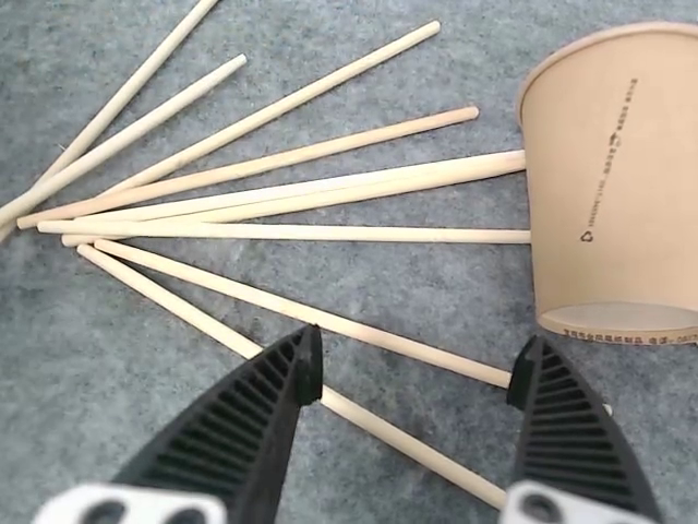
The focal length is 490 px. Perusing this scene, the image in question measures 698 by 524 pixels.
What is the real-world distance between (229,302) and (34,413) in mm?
73

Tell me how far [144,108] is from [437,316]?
15.4cm

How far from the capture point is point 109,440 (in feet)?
0.534

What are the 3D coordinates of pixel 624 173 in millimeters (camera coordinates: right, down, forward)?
(77, -23, 137)

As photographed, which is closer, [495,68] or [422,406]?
[422,406]

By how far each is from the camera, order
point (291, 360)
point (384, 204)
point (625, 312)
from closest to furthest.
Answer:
point (291, 360) → point (625, 312) → point (384, 204)

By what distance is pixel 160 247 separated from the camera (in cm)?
19.0

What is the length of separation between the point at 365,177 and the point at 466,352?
7.8 centimetres

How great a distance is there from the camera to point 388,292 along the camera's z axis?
7.18 inches

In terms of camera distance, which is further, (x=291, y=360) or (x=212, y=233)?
(x=212, y=233)

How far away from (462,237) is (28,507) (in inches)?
6.72

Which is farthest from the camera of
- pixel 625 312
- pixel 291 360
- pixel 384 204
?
pixel 384 204

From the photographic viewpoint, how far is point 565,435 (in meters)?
0.101

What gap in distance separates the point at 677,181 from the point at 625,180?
1.2 cm

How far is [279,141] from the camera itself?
0.211 meters

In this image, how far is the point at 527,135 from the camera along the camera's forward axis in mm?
173

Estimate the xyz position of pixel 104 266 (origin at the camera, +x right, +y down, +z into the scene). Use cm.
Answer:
(-8.9, 0.3, 18.5)

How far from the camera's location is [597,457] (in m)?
0.095

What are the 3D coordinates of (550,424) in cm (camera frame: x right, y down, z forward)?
(4.3, 3.5, 10.5)

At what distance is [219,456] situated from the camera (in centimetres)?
8.2

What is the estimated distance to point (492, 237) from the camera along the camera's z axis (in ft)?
0.617

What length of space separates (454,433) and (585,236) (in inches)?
2.93

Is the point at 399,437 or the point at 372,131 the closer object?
the point at 399,437
